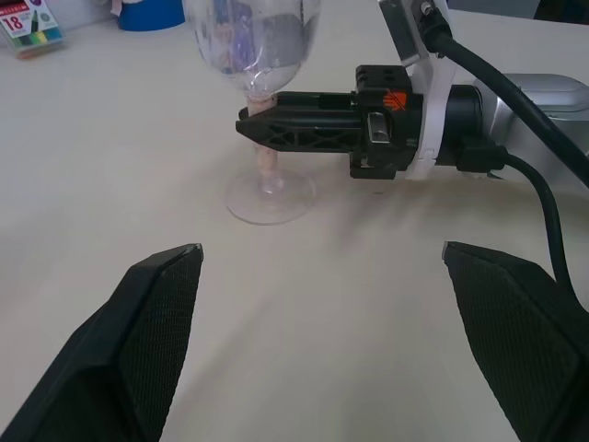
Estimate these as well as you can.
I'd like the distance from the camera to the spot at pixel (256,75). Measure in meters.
0.185

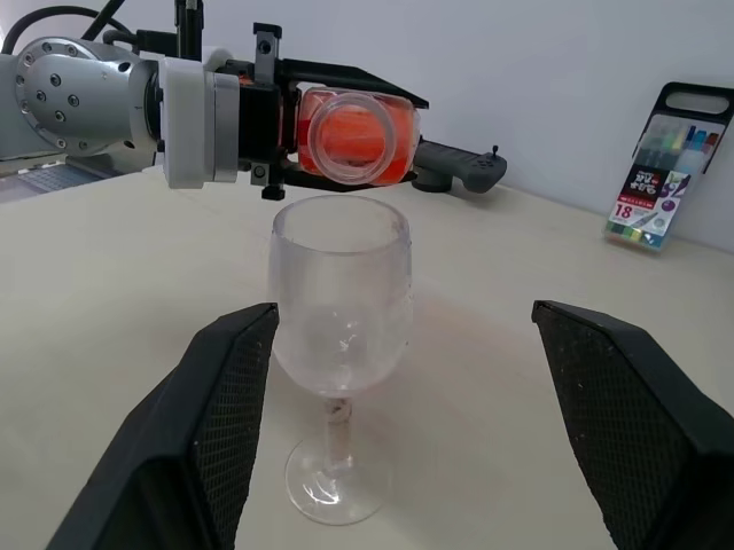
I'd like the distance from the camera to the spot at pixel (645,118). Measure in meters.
0.562

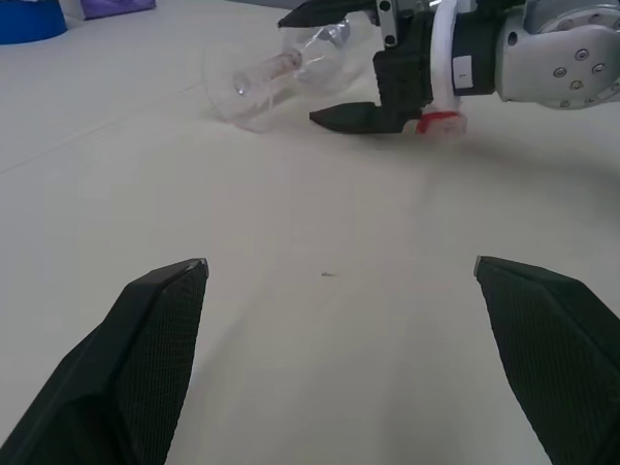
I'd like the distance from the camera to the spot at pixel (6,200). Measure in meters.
0.235

